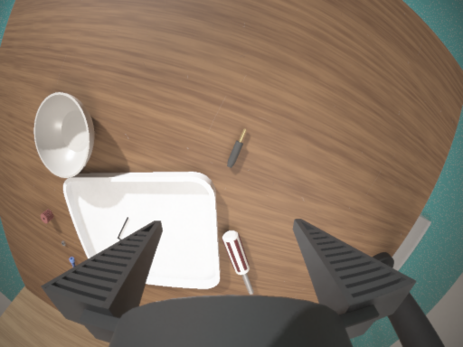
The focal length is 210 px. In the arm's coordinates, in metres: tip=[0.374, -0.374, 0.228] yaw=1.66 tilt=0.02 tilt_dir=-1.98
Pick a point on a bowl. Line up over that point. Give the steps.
Bowl: at (63, 135)
Spot straight below the gripper: (229, 159)
Offset right in the image ≈ -0.260 m
Offset up in the image ≈ 0.044 m
Image right, in the arm's axes = (cos(yaw), sin(yaw)) = (cos(1.66), sin(1.66)) = (-0.089, 0.996)
Image up, in the arm's axes = (-sin(yaw), cos(yaw)) = (-0.996, -0.089)
Move = offset right × image right + offset up × image up = -0.260 × (-0.089, 0.996) + 0.044 × (-0.996, -0.089) = (-0.021, -0.263) m
Goal = tip + move = (0.374, -0.374) + (-0.021, -0.263) = (0.353, -0.637) m
Length of the move = √((-0.021)² + (-0.263)²) = 0.264 m
Lined up to begin with (within 0.02 m)? 0.264 ≥ 0.02, so no
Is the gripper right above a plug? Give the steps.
Plug: at (236, 150)
Spot straight below the gripper: (229, 159)
Offset right in the image ≈ 0.009 m
Offset up in the image ≈ 0.011 m
Image right, in the arm's axes = (cos(yaw), sin(yaw)) = (cos(1.66), sin(1.66)) = (-0.089, 0.996)
Image up, in the arm's axes = (-sin(yaw), cos(yaw)) = (-0.996, -0.089)
Move = offset right × image right + offset up × image up = 0.009 × (-0.089, 0.996) + 0.011 × (-0.996, -0.089) = (-0.012, 0.008) m
Goal = tip + move = (0.374, -0.374) + (-0.012, 0.008) = (0.362, -0.366) m
Length of the move = √((-0.012)² + 0.008²) = 0.014 m
Lined up (within 0.02 m)? 0.014 < 0.02, so yes
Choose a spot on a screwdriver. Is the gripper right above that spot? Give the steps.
Screwdriver: at (237, 257)
Spot straight below the gripper: (229, 159)
Offset right in the image ≈ 0.011 m
Offset up in the image ≈ -0.146 m
Image right, in the arm's axes = (cos(yaw), sin(yaw)) = (cos(1.66), sin(1.66)) = (-0.089, 0.996)
Image up, in the arm's axes = (-sin(yaw), cos(yaw)) = (-0.996, -0.089)
Move = offset right × image right + offset up × image up = 0.011 × (-0.089, 0.996) + (-0.146) × (-0.996, -0.089) = (0.144, 0.024) m
Goal = tip + move = (0.374, -0.374) + (0.144, 0.024) = (0.518, -0.350) m
Length of the move = √(0.144² + 0.024²) = 0.146 m
Lined up (within 0.02 m)? 0.146 ≥ 0.02, so no
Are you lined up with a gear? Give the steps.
Gear: at (47, 216)
Spot straight below the gripper: (229, 159)
Offset right in the image ≈ -0.355 m
Offset up in the image ≈ -0.103 m
Image right, in the arm's axes = (cos(yaw), sin(yaw)) = (cos(1.66), sin(1.66)) = (-0.089, 0.996)
Image up, in the arm's axes = (-sin(yaw), cos(yaw)) = (-0.996, -0.089)
Move = offset right × image right + offset up × image up = -0.355 × (-0.089, 0.996) + (-0.103) × (-0.996, -0.089) = (0.134, -0.344) m
Goal = tip + move = (0.374, -0.374) + (0.134, -0.344) = (0.508, -0.718) m
Length of the move = √(0.134² + (-0.344)²) = 0.369 m
Lined up (within 0.02 m)? 0.369 ≥ 0.02, so no
